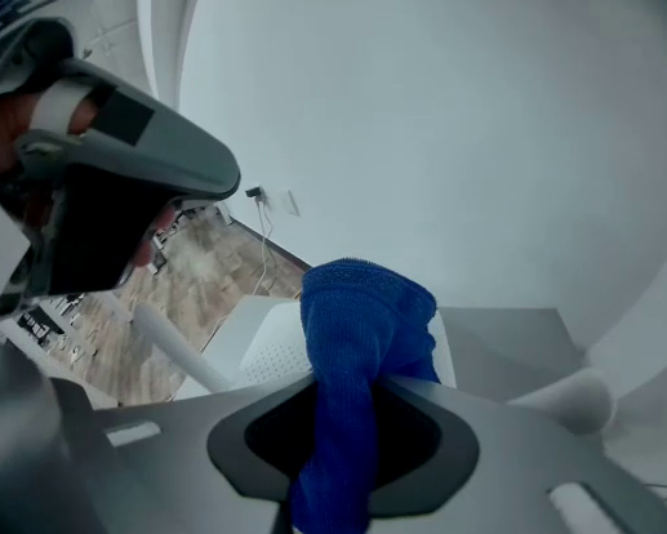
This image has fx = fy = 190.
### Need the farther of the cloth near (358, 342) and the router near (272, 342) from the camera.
router

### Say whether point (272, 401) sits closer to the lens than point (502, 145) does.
yes

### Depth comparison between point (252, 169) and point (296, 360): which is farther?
point (252, 169)

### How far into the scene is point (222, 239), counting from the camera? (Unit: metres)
1.629

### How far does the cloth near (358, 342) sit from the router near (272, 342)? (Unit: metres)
0.110

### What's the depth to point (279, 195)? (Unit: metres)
0.688

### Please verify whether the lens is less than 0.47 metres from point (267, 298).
yes

